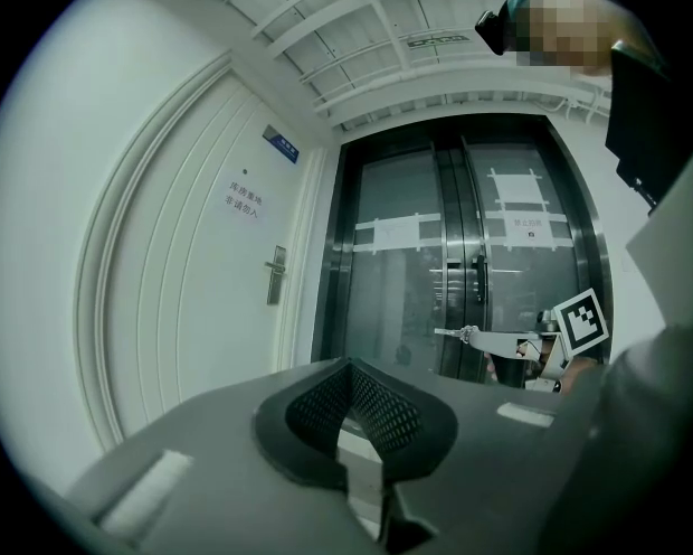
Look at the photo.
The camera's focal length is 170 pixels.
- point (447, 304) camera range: 844 mm
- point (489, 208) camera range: 790 mm
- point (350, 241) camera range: 1266 mm
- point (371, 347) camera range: 1047 mm
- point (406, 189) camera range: 1117 mm
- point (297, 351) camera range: 1012 mm
